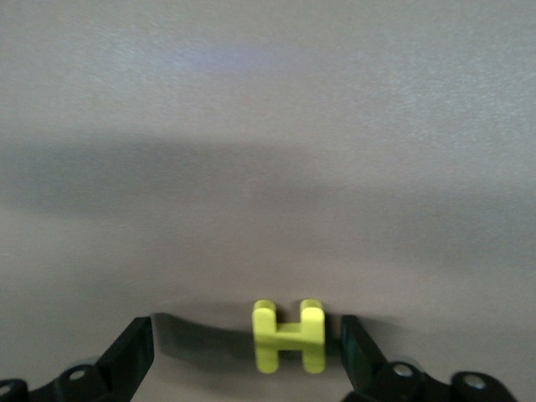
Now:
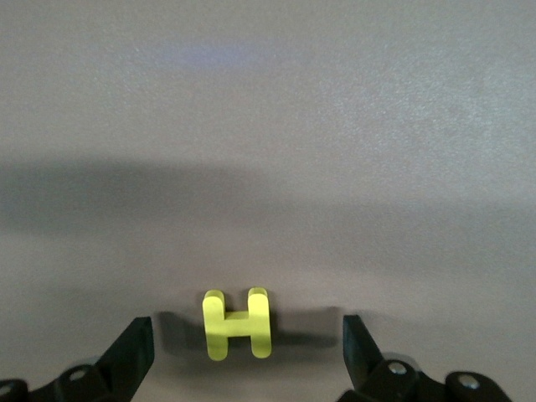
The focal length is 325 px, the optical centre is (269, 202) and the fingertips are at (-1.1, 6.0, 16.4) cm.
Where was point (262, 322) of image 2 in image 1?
[316, 336]
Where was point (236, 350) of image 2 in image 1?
[287, 364]
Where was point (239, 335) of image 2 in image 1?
[290, 348]
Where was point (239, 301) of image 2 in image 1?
[291, 313]
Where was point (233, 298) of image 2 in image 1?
[285, 309]
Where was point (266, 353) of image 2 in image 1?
[319, 369]
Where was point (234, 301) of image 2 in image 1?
[286, 312]
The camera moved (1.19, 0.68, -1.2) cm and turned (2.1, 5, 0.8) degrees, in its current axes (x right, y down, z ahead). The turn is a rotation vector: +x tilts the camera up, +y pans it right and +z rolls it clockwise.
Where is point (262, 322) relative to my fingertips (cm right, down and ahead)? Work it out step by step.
In image 1: (316, 336)
Lens distortion: small
With the camera's turn undone = (316, 336) rotated by (-2.1, -5, -0.8) degrees = (290, 348)
Shift in x = 290 − 262 = 28 px
Pixels from centre = 290 − 269 = 21 px
Depth = (focal length × move right − pixels from centre × move ahead) ÷ shift = (325 × 1.19 − 21 × (-1.2)) ÷ 28 = (386.75 − (-25.2)) ÷ 28 = 411.95 ÷ 28 = 14.7 cm
Right of the camera = (x − centre x) × depth ÷ focal length = (262 − 269) × 14.7 ÷ 325 = -0.3 cm
Down from the camera = (y − centre y) × depth ÷ focal length = (322 − 202) × 14.7 ÷ 325 = 5.4 cm
From the fingertips = (right, down, depth) − fingertips = (-0.3, 5.4, 14.7) − (-1.1, 6.0, 16.4) = (0.8, -0.6, -1.7) cm
Would the fingertips close on that exact spot? yes
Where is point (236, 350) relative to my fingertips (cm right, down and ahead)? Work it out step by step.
In image 1: (287, 364)
Lens distortion: small
With the camera's turn undone = (287, 364) rotated by (-2.1, -5, -0.8) degrees = (261, 379)
Shift in y = 379 − 350 = 29 px
Pixels from centre = 379 − 202 = 177 px
Depth = (focal length × move down − pixels from centre × move ahead) ÷ shift = (325 × 0.68 − 177 × (-1.2)) ÷ 29 = (221 − (-212.4)) ÷ 29 = 433.4 ÷ 29 = 14.9 cm
Right of the camera = (x − centre x) × depth ÷ focal length = (236 − 269) × 14.9 ÷ 325 = -1.5 cm
Down from the camera = (y − centre y) × depth ÷ focal length = (350 − 202) × 14.9 ÷ 325 = 6.8 cm
From the fingertips = (right, down, depth) − fingertips = (-1.5, 6.8, 14.9) − (-1.1, 6.0, 16.4) = (-0.4, 0.8, -1.5) cm
Would the fingertips close on that exact spot? yes
